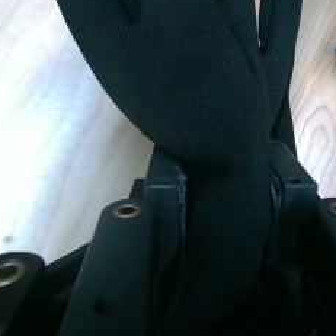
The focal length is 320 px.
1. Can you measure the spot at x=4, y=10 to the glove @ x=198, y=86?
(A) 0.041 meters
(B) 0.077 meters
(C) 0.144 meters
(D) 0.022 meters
C
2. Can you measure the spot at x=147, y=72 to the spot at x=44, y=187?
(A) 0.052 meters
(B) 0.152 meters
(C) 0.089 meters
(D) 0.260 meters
C
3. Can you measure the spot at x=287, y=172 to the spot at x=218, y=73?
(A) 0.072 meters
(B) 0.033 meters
B
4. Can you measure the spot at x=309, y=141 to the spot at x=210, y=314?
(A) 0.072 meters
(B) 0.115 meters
B
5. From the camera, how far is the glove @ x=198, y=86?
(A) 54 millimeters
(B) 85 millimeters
B
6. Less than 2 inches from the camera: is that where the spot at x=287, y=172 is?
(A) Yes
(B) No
B
